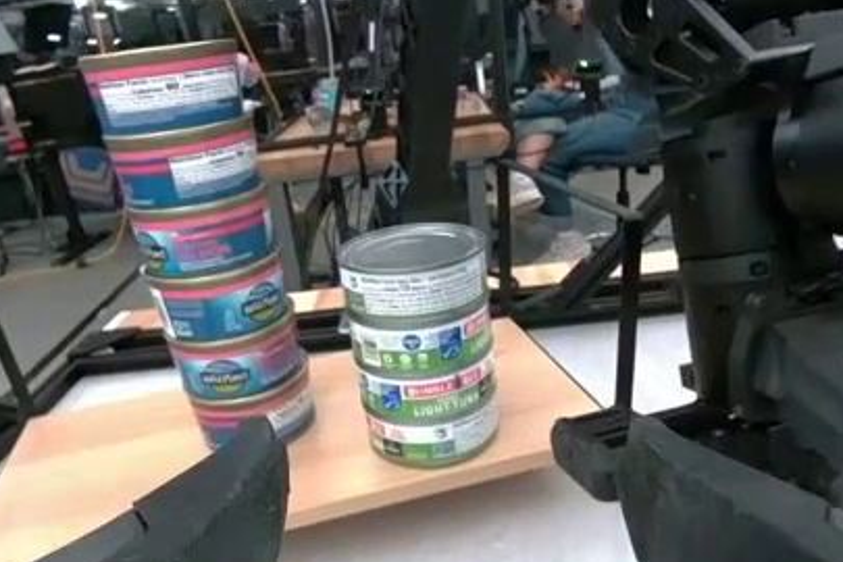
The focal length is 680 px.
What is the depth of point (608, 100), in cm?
223.4
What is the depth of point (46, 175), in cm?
395.0
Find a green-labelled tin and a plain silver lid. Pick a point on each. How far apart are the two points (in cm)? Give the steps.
Green-labelled tin: pixel (436, 398), depth ≈ 38.0 cm
Plain silver lid: pixel (413, 248), depth ≈ 37.5 cm
Gap in the image plane ≈ 8.4 cm
Depth gap = 38.0 - 37.5 = 0.5 cm
Total distance = sqrt(gap in the image plane^2 + depth gap^2) = sqrt(8.4^2 + 0.5^2) = 8.4 cm
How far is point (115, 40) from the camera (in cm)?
381.8
